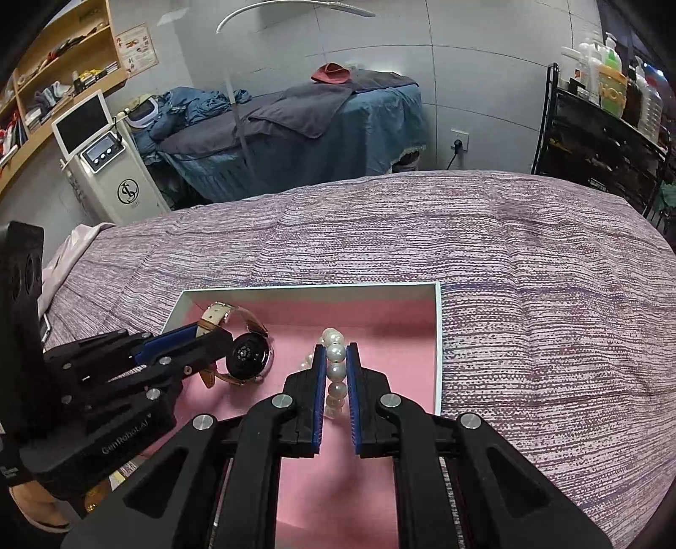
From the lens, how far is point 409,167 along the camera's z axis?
1058mm

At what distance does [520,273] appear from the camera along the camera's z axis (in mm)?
164

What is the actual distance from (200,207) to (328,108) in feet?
1.404

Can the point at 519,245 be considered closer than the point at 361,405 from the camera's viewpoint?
No

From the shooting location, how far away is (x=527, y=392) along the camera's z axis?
11.5 centimetres

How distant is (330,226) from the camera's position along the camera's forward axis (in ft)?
0.862

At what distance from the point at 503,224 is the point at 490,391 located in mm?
155

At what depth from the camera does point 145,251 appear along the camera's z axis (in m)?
0.355

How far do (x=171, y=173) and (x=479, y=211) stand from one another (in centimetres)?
185.6

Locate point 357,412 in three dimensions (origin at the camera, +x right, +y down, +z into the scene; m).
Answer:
(0.006, 0.040, 0.074)

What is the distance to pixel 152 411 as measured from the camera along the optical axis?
7.4 centimetres

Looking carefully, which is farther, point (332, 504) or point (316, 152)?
point (316, 152)

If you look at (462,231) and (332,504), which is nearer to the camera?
(332,504)

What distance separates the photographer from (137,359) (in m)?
0.116

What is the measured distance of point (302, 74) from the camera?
1.137 metres

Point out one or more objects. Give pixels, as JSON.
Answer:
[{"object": "pearl bracelet", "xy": [336, 367]}, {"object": "screen", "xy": [103, 148]}]

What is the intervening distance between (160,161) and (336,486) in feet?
6.378

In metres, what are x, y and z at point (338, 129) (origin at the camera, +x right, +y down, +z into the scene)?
(0.003, -0.426, 0.626)
